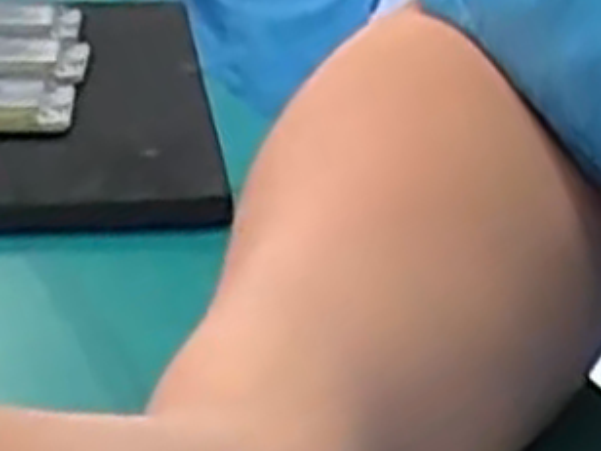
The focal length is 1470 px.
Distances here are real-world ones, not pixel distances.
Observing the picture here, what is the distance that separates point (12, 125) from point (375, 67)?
226 millimetres

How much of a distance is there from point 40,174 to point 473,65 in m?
0.194

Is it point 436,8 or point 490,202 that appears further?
point 436,8

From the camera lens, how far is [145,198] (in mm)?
473

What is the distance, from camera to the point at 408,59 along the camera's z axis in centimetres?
35.4

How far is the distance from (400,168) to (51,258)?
17.3 cm

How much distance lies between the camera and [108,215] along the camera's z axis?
0.476 m

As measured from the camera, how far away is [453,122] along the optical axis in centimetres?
33.3

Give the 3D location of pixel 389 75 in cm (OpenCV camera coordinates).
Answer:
(2.1, -3.5, 34.6)

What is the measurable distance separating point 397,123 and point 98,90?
11.13 inches

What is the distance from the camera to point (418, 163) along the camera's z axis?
32.4 centimetres

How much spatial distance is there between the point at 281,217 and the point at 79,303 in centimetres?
15.1

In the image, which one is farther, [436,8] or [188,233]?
[188,233]

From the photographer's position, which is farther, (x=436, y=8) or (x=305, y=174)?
(x=436, y=8)

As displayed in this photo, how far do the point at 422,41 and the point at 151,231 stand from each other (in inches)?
5.80

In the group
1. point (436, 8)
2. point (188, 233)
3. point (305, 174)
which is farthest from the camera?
point (188, 233)

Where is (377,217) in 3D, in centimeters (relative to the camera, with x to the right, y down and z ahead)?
(1.6, -0.2, 30.8)

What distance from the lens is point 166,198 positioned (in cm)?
47.5

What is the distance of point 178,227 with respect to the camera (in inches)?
18.79

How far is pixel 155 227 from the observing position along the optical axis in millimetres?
476

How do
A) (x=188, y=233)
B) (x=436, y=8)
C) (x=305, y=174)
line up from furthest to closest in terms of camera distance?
1. (x=188, y=233)
2. (x=436, y=8)
3. (x=305, y=174)

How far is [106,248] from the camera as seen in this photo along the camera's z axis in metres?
0.466

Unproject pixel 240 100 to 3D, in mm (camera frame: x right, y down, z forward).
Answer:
(-48, -101, 1195)
